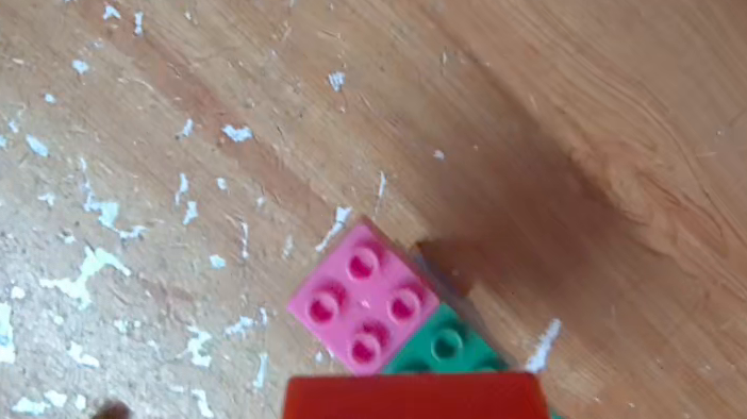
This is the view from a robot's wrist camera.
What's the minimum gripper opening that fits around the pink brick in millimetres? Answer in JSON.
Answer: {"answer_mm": 32}
